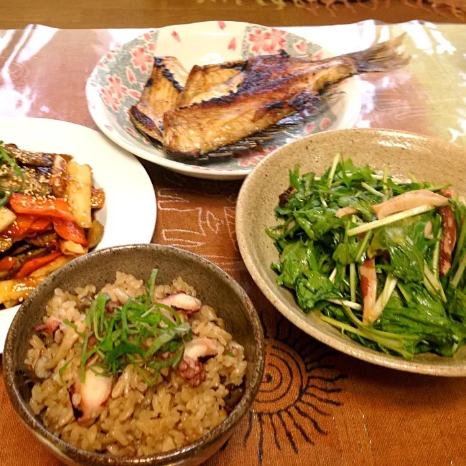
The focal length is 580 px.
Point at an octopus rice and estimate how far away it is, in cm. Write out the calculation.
Position in the image: (135, 387)
Edge pixels: (30, 373), (243, 373)
Apparent span = 243 − 30 = 213 px
Actual span ≈ 10.3 cm
Distance = focal length × actual span / apparent span = 580 × 10.3 / 213 = 28.0 cm
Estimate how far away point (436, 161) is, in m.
0.396
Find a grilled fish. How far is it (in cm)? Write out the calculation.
Position in the image: (243, 97)
Edge pixels: (133, 122), (407, 57)
Apparent span = √((407 − 133)² + (122 − 57)²) = 282 px
Actual span ≈ 22.9 cm
Distance = focal length × actual span / apparent span = 580 × 22.9 / 282 = 47.1 cm
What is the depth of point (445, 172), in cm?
39.4
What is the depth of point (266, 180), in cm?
37.8
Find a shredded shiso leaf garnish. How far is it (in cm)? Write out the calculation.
Position in the image: (130, 336)
Edge pixels: (76, 345), (189, 330)
Apparent span = √((189 − 76)² + (345 − 330)²) = 114 px
Actual span ≈ 5.6 cm
Distance = focal length × actual span / apparent span = 580 × 5.6 / 114 = 28.5 cm
